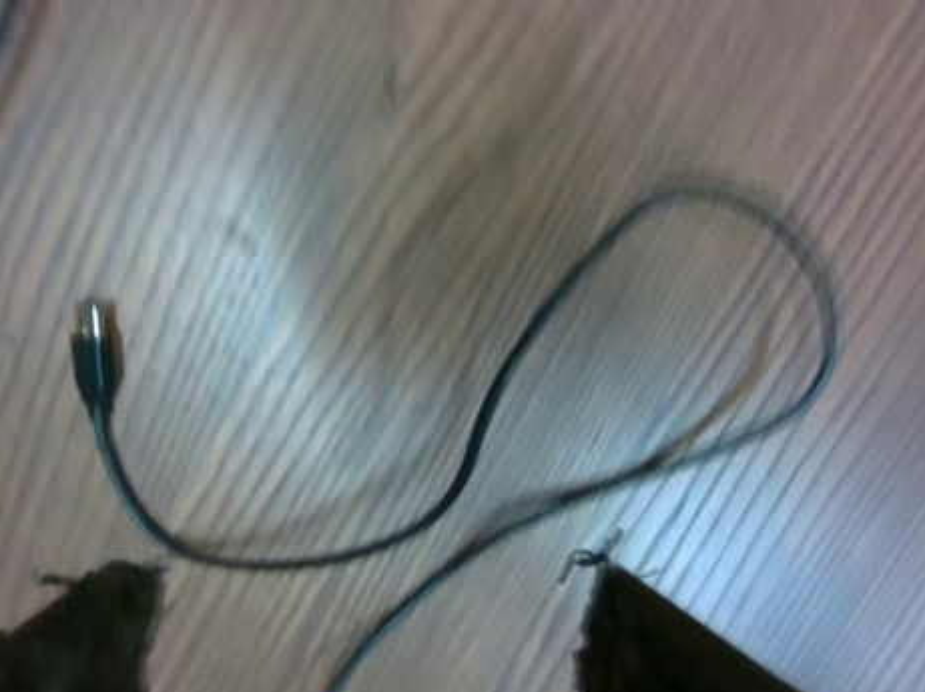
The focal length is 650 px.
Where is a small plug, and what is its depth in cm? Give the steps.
Location: (95, 337)
Opposite edges: (96, 297), (96, 406)
Apparent span = 406 - 297 = 109 px
Physical span ≈ 4.4 cm
Distance from the camera = focal length · physical span / apparent span = 650 · 4.4 / 109 = 26.2 cm
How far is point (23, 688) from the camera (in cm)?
6.0
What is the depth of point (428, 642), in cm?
29.2
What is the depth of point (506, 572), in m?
0.286
